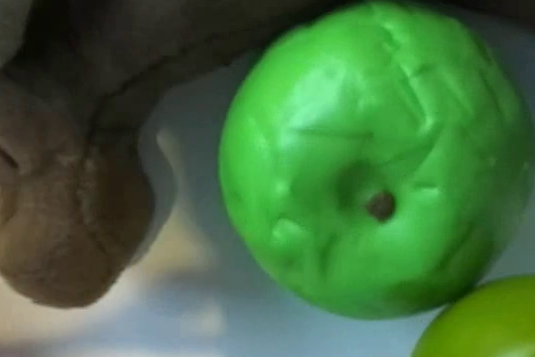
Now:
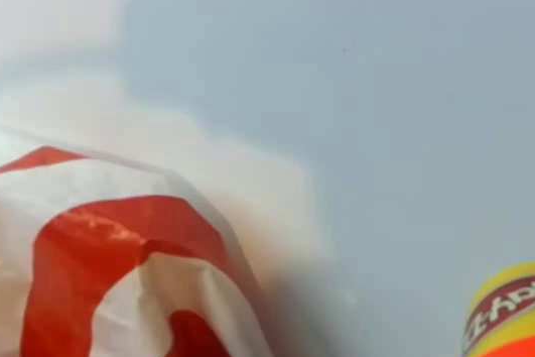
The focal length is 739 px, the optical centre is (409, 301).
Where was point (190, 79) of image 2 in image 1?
out of view
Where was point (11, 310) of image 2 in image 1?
out of view
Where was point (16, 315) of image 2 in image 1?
out of view
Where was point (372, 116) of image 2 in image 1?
out of view
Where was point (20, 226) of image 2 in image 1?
out of view
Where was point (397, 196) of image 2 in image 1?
out of view
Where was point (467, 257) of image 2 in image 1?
out of view
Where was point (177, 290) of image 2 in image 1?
out of view
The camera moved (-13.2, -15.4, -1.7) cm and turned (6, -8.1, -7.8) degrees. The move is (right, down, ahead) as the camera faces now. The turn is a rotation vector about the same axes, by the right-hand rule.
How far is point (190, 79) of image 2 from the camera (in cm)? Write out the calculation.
In image 1: out of view, so can't triangulate
Depth ≈ 21.7 cm
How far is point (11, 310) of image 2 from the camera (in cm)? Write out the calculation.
In image 1: out of view, so can't triangulate
Depth ≈ 19.7 cm
